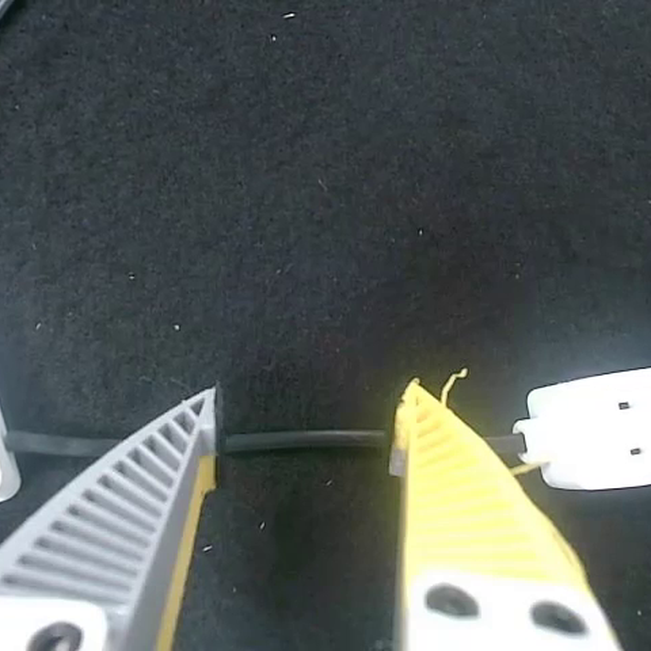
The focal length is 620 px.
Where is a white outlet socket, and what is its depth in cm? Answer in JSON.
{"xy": [631, 434], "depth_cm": 16.3}
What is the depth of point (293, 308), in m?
0.181
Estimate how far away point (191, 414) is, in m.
0.122
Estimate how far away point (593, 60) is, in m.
0.231
